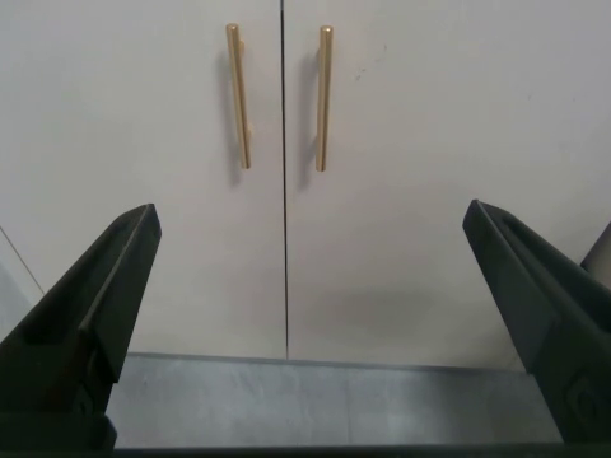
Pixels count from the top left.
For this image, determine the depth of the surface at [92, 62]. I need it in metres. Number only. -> 0.37
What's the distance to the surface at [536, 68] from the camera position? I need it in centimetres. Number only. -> 37
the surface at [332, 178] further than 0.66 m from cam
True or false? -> False
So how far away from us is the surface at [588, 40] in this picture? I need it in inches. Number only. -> 14
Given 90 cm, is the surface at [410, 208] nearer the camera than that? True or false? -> True
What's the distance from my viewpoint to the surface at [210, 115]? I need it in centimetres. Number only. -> 41
